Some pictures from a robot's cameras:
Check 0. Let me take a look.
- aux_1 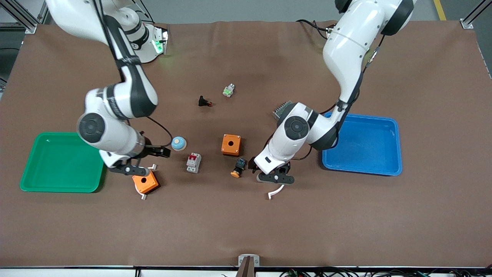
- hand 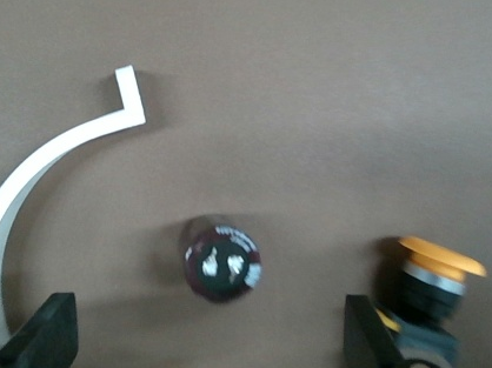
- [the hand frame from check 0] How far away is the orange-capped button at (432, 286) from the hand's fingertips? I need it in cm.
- ~11.4 centimeters
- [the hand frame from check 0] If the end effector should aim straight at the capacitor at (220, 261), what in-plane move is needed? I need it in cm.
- right: 0.3 centimeters, then up: 1.9 centimeters
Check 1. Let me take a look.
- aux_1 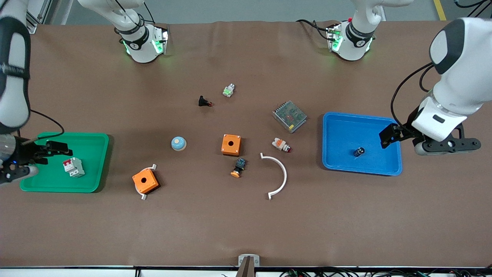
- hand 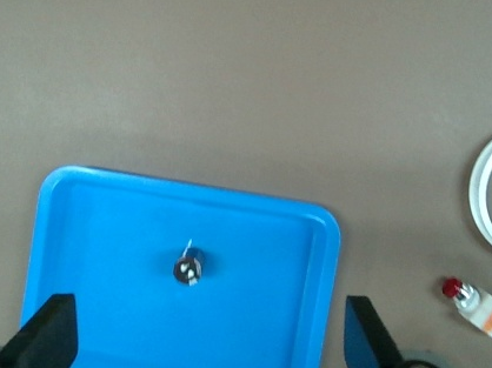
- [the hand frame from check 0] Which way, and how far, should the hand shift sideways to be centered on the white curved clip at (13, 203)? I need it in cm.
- left: 8.1 centimeters
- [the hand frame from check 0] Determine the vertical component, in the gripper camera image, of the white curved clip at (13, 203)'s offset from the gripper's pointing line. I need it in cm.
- up: 3.8 centimeters
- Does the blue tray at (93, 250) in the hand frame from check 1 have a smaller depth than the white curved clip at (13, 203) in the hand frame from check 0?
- no
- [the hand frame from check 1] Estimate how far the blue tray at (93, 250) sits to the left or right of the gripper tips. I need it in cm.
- left: 15.8 centimeters
